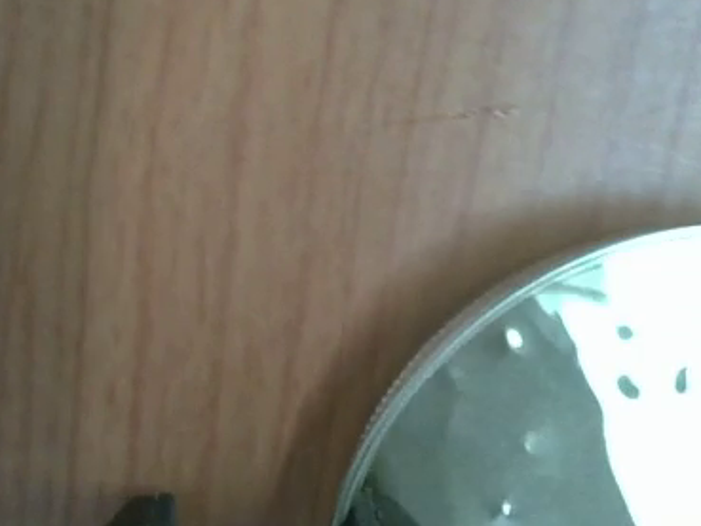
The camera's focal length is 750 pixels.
In the actual world, pixel (361, 390) is how far from pixel (652, 401)? Round it. Don't use digits.
=> three centimetres
Find the real distance, not the image one, between pixel (658, 428) and pixel (154, 23). Round it. Don't use digits.
=> eight centimetres
How far is pixel (652, 401) from me, looking through this camera? Round it. Don't use digits.
=> nine centimetres
How far are pixel (684, 27) and pixel (394, 93) from each other? Round it. Don't use digits.
=> three centimetres
